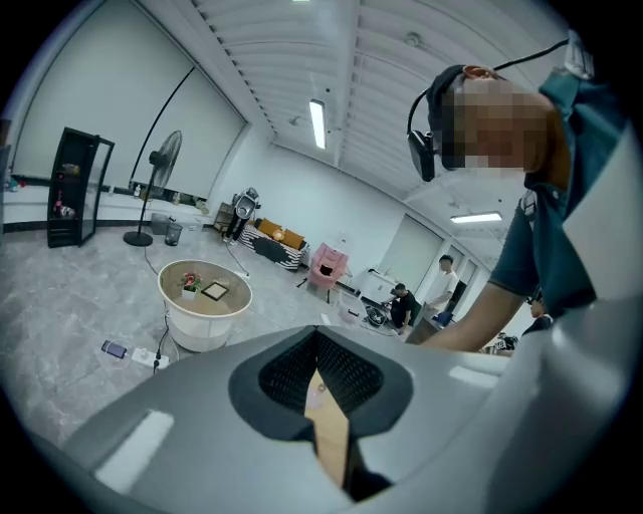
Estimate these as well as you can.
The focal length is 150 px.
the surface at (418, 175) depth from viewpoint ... 2.453 meters.
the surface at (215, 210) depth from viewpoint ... 3.133 meters.
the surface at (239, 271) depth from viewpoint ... 2.137 meters.
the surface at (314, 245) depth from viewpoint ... 3.944 meters.
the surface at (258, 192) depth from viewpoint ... 3.849 meters.
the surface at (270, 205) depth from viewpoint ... 3.885 meters.
